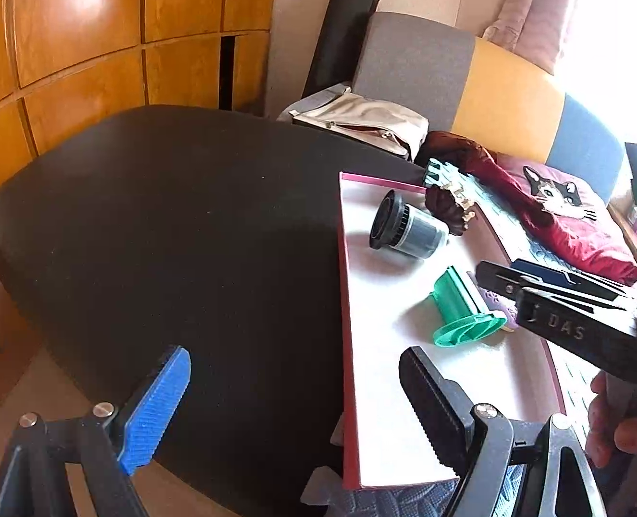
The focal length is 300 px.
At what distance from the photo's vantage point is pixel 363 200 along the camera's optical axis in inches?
13.37

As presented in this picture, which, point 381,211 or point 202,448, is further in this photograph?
point 381,211

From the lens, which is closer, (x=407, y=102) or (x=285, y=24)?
(x=407, y=102)

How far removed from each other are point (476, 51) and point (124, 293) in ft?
3.822

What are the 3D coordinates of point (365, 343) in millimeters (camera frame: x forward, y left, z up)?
(212, -36, -63)

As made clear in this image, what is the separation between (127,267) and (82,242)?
0.089 meters

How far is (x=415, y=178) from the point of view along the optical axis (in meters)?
0.464

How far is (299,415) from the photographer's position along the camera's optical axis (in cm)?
18.7

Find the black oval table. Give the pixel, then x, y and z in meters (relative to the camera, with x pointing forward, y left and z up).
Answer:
[162, 219], at (0.309, 0.182, 0.047)

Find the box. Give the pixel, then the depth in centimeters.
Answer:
(347, 315), 19.9 centimeters

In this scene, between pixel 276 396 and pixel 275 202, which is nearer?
pixel 276 396

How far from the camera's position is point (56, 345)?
176 mm

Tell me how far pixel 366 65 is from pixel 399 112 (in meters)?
0.339

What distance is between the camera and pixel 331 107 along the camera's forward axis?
2.372ft

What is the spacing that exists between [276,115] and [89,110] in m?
1.022

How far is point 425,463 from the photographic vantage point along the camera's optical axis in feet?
0.497

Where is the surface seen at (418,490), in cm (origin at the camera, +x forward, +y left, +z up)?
(14.0, -7.0, -15.0)

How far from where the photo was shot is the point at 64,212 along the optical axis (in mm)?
293

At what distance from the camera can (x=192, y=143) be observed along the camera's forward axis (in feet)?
1.488
